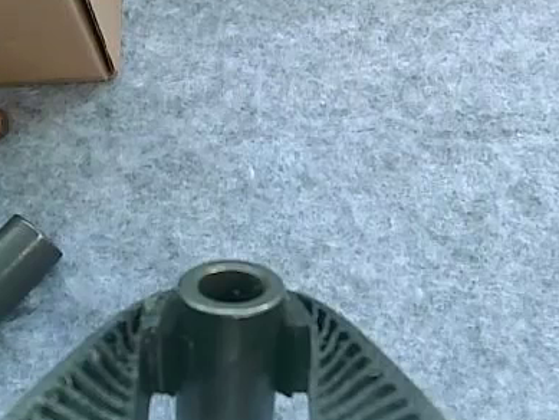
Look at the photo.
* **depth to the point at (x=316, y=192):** 20 centimetres
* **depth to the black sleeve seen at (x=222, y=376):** 11 centimetres
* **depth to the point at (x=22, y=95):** 22 centimetres
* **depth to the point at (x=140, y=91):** 22 centimetres
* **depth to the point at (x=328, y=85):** 21 centimetres
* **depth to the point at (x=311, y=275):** 19 centimetres
